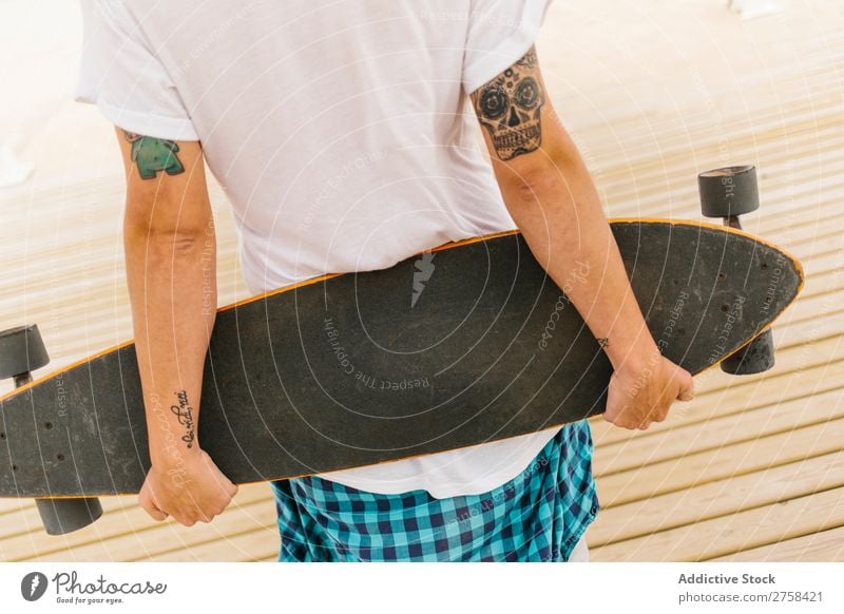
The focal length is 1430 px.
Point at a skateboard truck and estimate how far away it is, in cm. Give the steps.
Pixel: (729, 206)
Endpoints: (725, 168), (752, 372)
Size in the image = √((752 - 725)² + (372 - 168)²) = 206 px
Physical size ≈ 23.8 cm
Distance = focal length × physical size / size in the image = 1430 × 23.8 / 206 = 165.2 cm
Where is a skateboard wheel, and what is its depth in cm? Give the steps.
Pixel: (68, 514)
Endpoints: (41, 516), (101, 511)
Size in the image = √((101 - 41)² + (516 - 511)²) = 60 px
Physical size ≈ 7.2 cm
Distance = focal length × physical size / size in the image = 1430 × 7.2 / 60 = 171.6 cm
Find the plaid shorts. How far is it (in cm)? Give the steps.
Pixel: (446, 521)
Endpoints: (282, 534), (595, 499)
Size in the image = √((595 - 282)² + (534 - 499)²) = 315 px
Physical size ≈ 32.9 cm
Distance = focal length × physical size / size in the image = 1430 × 32.9 / 315 = 149.4 cm
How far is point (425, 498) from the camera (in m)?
1.444
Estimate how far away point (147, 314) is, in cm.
134.1
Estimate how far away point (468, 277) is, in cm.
152.3
